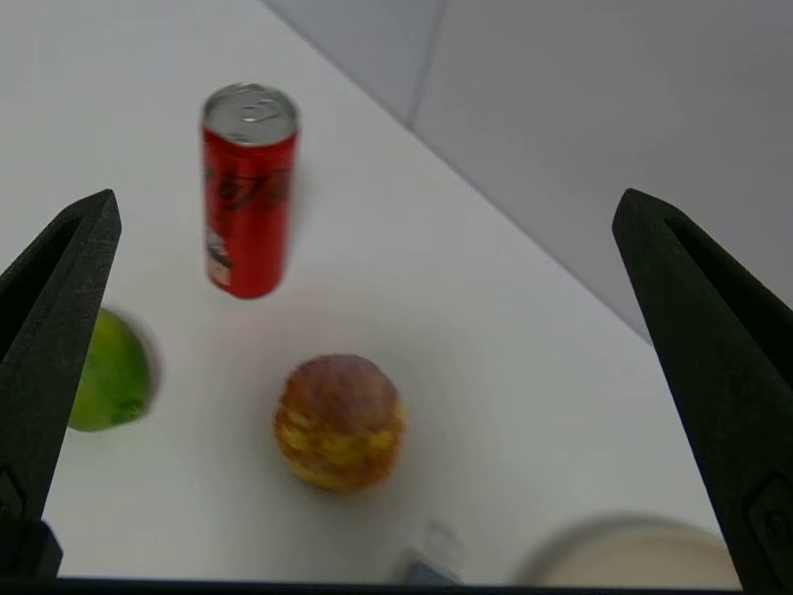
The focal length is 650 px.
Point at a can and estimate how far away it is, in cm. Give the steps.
Location: (247, 112)
Edge pixels: (204, 190), (289, 190)
Size in the image = 289 - 204 = 85 px
Real size ≈ 5.2 cm
Depth = focal length * real size / size in the image = 650 * 5.2 / 85 = 39.8 cm
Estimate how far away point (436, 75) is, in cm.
57.7
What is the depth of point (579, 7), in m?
0.433
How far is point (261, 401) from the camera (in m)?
0.424
